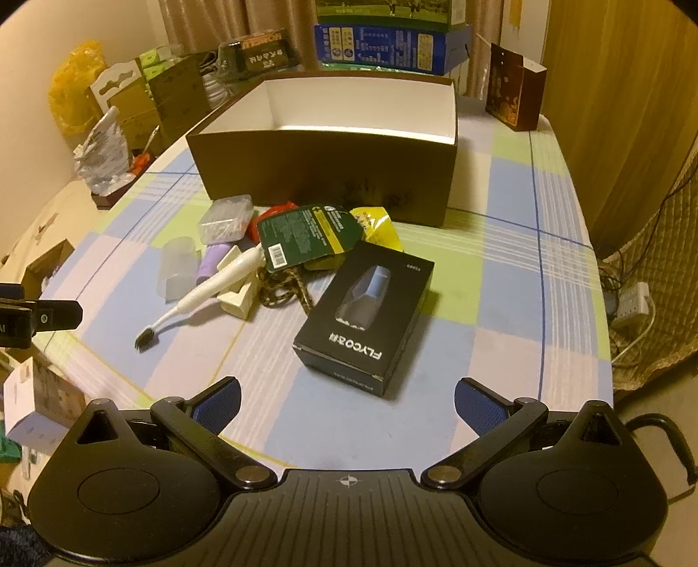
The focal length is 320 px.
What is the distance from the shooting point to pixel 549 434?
0.075 metres

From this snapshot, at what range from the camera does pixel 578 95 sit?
49.8 cm

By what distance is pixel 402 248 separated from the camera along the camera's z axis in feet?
1.198

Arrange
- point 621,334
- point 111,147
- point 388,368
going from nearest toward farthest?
1. point 388,368
2. point 621,334
3. point 111,147

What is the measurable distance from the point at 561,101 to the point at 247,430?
34.31 inches

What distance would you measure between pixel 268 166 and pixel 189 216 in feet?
0.515

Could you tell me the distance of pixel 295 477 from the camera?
56 millimetres

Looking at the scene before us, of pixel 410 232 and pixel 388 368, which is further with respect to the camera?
pixel 410 232

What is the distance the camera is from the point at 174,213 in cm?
44.1

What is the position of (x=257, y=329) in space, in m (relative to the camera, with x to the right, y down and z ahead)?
(-0.090, 0.031, 0.313)

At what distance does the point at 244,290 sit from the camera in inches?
12.17

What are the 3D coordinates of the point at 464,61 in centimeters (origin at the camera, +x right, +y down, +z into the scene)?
(26.7, -54.2, 55.9)

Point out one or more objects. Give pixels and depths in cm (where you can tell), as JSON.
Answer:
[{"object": "black box", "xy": [364, 323], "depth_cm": 25.8}, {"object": "white power strip", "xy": [631, 305]}]

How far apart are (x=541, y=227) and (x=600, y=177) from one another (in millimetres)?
552

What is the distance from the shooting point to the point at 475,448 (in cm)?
6.5

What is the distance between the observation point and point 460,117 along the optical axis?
0.562 m

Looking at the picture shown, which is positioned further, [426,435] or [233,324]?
[233,324]

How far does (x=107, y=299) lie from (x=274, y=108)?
44.7cm
